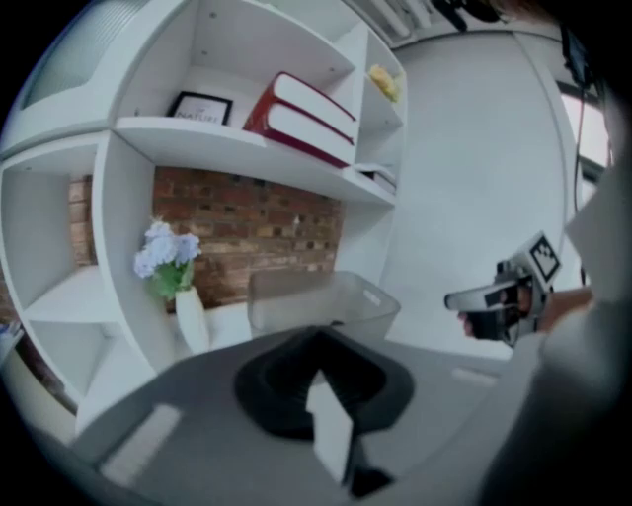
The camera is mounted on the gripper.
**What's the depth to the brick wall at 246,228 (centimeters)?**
48.5

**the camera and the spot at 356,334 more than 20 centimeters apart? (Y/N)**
Y

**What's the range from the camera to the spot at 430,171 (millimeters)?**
627

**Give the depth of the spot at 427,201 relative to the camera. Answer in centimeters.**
66.2

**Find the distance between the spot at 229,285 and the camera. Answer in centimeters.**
49.8

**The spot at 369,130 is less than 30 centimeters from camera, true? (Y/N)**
N

